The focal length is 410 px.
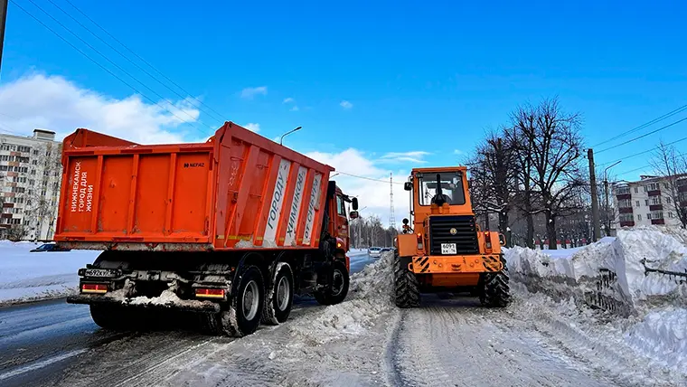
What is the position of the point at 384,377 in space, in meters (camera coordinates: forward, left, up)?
(4.51, -0.45, -2.01)

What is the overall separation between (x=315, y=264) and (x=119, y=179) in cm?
462

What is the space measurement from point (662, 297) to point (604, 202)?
66405 millimetres

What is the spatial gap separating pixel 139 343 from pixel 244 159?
3.04 m

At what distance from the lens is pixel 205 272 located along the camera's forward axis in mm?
5875

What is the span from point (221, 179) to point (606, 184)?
40.4 meters

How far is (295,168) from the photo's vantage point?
26.7 feet

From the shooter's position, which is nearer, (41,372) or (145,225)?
(41,372)

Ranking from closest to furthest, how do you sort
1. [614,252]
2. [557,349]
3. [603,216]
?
1. [557,349]
2. [614,252]
3. [603,216]

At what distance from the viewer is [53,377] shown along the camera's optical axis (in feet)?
14.5

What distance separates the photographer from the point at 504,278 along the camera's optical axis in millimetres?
9180

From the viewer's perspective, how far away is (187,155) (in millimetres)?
5855

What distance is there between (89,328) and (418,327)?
5.58m

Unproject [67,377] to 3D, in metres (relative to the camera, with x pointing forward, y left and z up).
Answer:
(4.42, 2.96, -1.97)

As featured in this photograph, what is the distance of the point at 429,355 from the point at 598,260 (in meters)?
4.05

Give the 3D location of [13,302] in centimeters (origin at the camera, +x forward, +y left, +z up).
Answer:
(1036, 830, -274)

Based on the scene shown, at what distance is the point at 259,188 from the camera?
6.89 meters

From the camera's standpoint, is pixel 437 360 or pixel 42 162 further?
pixel 42 162

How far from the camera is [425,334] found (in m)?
6.71

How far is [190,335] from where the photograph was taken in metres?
6.43

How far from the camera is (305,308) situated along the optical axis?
9.47 metres

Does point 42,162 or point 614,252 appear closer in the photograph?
point 614,252

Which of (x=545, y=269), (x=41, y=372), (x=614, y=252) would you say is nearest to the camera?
(x=41, y=372)
